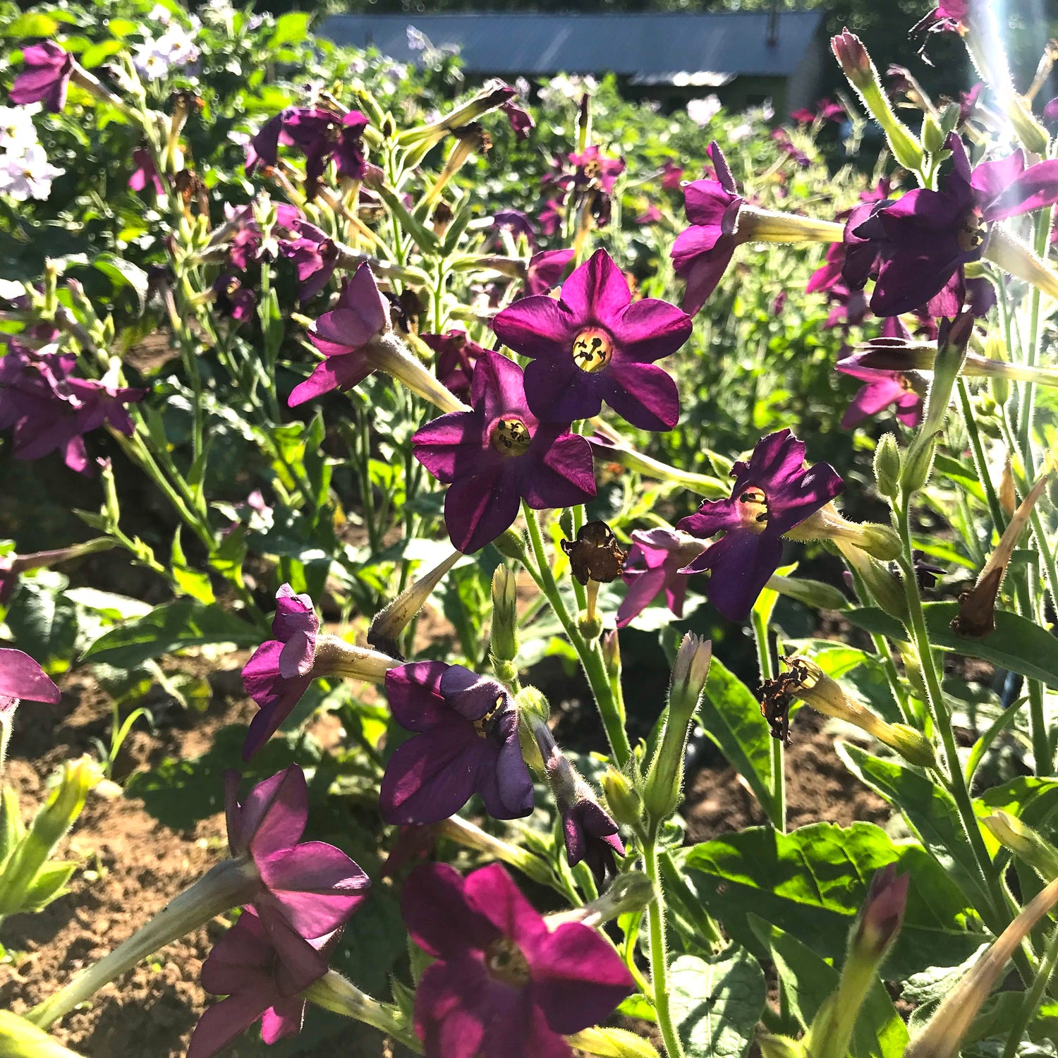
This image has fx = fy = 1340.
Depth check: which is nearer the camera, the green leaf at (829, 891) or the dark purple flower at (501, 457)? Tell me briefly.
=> The dark purple flower is closer.
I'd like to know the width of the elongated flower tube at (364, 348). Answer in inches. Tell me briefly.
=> It measures about 1.6in.
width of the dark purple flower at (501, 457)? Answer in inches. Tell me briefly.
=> I'd put it at 1.9in.
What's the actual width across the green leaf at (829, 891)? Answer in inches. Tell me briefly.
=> Just about 1.7in.
